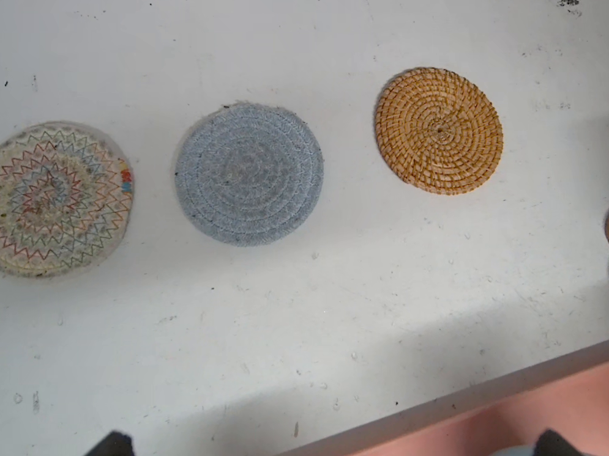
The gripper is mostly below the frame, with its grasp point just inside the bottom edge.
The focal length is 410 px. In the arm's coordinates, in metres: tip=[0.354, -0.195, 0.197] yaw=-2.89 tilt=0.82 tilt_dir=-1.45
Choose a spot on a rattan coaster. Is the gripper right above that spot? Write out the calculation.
Rattan coaster: pixel (440, 131)
Going straight down, the gripper lands at: (288, 400)
Gap right in the picture ≈ 0.118 m
Gap up in the picture ≈ 0.190 m
Picture right, in the arm's axes = (cos(yaw), sin(yaw)) = (cos(-2.89), sin(-2.89)) = (-0.969, -0.249)
Picture up, in the arm's axes = (-sin(yaw), cos(yaw)) = (0.249, -0.969)
Move = gap right · picture right + gap up · picture up = 0.118 · (-0.969, -0.249) + 0.190 · (0.249, -0.969) = (-0.067, -0.213) m
New position = tip + move = (0.354, -0.195) + (-0.067, -0.213) = (0.287, -0.408) m
Length of the move = √((-0.067)² + (-0.213)²) = 0.223 m
Lined up (within 0.02 m)? 0.223 ≥ 0.02, so no
